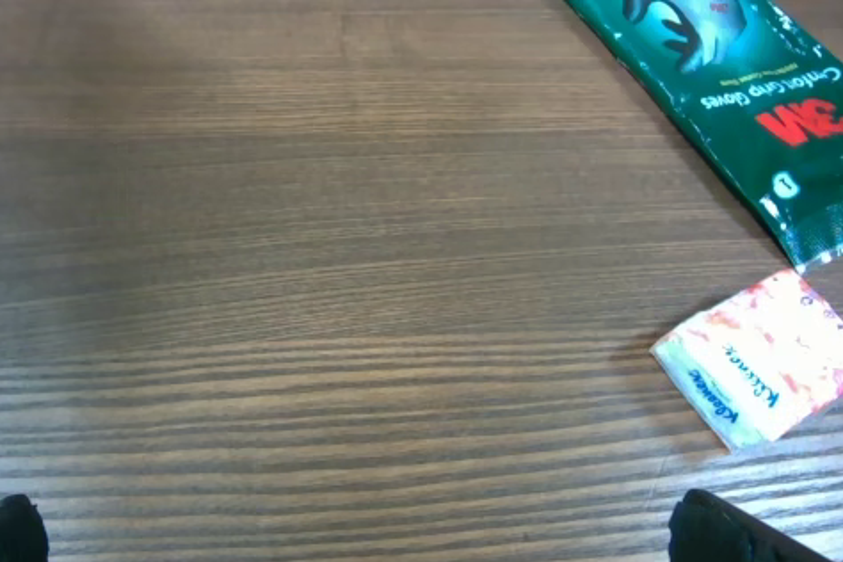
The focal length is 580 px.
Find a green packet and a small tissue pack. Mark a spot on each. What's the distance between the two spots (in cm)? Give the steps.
Green packet: at (742, 107), depth: about 33.5 cm
Small tissue pack: at (765, 361), depth: about 23.3 cm
Gap across the image: about 15.3 cm
Depth gap = 33.5 - 23.3 = 10.2 cm
Total distance = sqrt(gap across the image^2 + depth gap^2) = sqrt(15.3^2 + 10.2^2) = 18.4 cm
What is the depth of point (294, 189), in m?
0.280
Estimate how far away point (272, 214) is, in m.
0.271
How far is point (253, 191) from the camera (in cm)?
27.6
